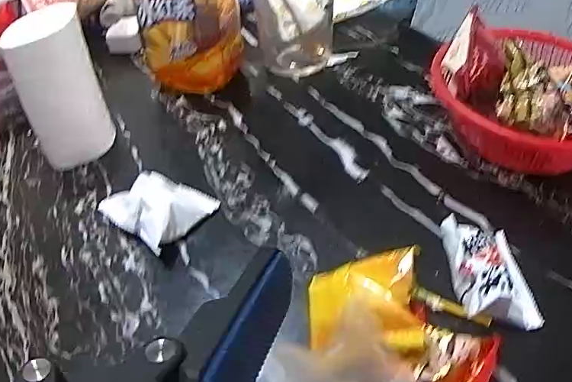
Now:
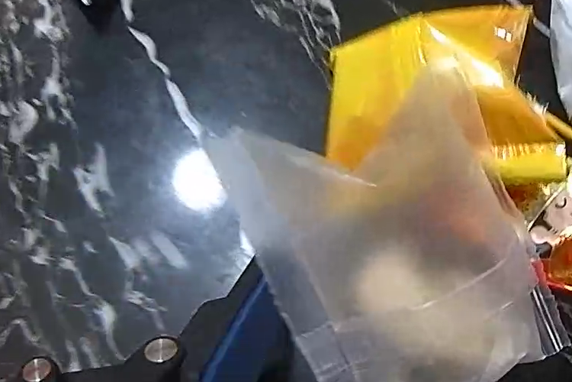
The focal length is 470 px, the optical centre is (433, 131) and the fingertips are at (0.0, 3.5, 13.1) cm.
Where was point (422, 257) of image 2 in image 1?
out of view
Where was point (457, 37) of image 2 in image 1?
[368, 276]
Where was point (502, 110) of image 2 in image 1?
[389, 314]
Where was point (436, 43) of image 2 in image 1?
[356, 282]
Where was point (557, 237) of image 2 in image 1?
[434, 375]
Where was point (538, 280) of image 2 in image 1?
out of view
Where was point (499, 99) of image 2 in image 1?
[387, 309]
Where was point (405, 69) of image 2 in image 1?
[340, 297]
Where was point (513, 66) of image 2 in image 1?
[400, 287]
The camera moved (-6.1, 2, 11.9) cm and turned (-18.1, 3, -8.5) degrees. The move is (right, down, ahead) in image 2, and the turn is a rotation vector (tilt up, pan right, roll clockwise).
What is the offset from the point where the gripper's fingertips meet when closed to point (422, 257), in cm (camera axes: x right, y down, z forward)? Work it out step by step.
In image 1: out of view, so can't triangulate
Estimated depth ~ 11.3 cm
Right of the camera = (x - centre x) * depth / focal length = (422 - 433) * 11.3 / 470 = -0.3 cm
Down from the camera = (y - centre y) * depth / focal length = (257 - 131) * 11.3 / 470 = 3.0 cm
Offset = (right, down, depth) - fingertips = (-0.3, 3.0, 11.3) - (0.0, 3.5, 13.1) = (-0.3, -0.5, -1.8) cm
Is that point where the fingertips would close? yes
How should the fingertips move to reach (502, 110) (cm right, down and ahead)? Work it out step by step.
In image 1: (389, 314)
Lens distortion: small
Without the rotation = (389, 314) rotated by (18.1, -3, 8.5) degrees = (353, 149)
Parallax in x = 353 - 502 = -149 px
Pixels from centre = 353 - 433 = -80 px
Depth = (focal length * move right - pixels from centre * move ahead) / parallax = (470 * (-6.1) - (-80) * 11.9) / (-149) = (-2867 - (-952)) / (-149) = -1915 / (-149) = 12.9 cm
Right of the camera = (x - centre x) * depth / focal length = (502 - 433) * 12.9 / 470 = 1.9 cm
Down from the camera = (y - centre y) * depth / focal length = (110 - 131) * 12.9 / 470 = -0.6 cm
Offset = (right, down, depth) - fingertips = (1.9, -0.6, 12.9) - (0.0, 3.5, 13.1) = (1.9, -4.1, -0.2) cm
Is that point where the fingertips would close? no
